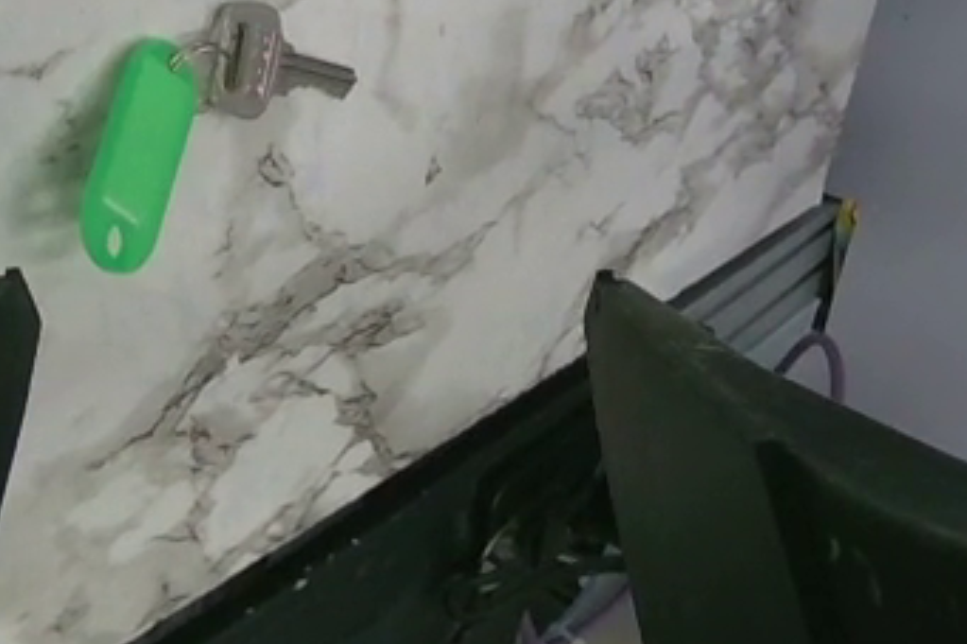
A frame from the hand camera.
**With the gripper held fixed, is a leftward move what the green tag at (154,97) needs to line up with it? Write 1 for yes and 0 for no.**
0

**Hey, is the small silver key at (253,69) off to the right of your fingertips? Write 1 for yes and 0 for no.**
0

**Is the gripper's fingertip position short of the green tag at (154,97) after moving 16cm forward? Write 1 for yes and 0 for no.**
0

